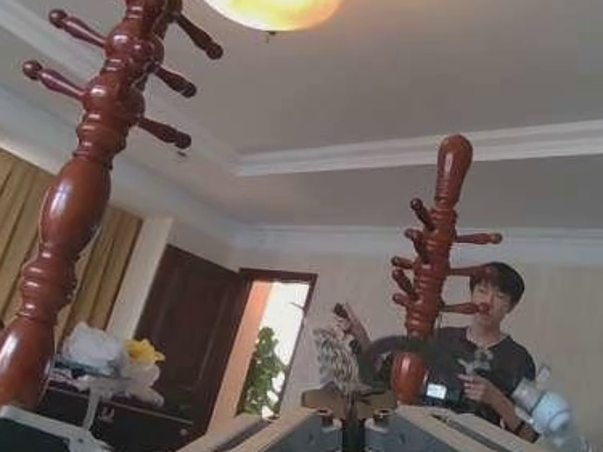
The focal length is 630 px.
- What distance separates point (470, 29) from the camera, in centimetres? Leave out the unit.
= 257.1
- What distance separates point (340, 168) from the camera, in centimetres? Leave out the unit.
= 393.2
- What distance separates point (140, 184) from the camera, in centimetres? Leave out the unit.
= 510.1
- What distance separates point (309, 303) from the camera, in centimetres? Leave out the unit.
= 506.2
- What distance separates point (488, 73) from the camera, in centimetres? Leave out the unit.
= 280.6
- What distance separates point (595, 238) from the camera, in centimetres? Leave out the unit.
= 377.5
